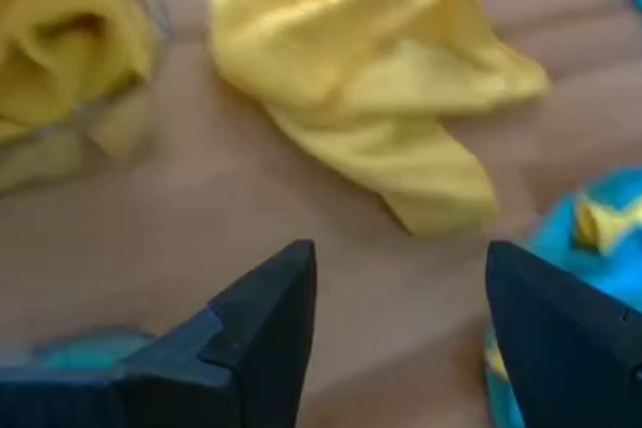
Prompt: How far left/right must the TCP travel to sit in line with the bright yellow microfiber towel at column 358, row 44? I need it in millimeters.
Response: For the bright yellow microfiber towel at column 358, row 44: 12 millimeters left.

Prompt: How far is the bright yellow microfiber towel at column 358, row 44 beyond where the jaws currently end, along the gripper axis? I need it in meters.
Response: 0.248 meters or so.

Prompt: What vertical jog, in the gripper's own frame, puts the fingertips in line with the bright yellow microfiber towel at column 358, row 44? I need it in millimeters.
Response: The up/down move of the end effector in its own frame that lines it up with the bright yellow microfiber towel at column 358, row 44 is 22 millimeters up.

